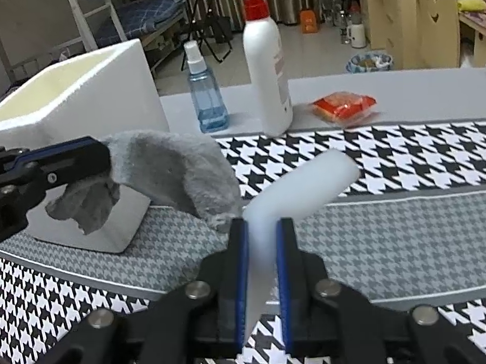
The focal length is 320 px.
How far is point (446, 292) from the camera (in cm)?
19.3
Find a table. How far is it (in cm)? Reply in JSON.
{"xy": [443, 223], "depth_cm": 24.6}
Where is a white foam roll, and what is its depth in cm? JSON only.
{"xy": [302, 190], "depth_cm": 13.4}
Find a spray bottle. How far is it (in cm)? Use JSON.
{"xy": [205, 94], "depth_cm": 42.2}
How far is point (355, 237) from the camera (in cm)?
25.8
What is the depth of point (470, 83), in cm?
43.0
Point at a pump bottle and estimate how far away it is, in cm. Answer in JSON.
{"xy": [267, 73], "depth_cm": 35.7}
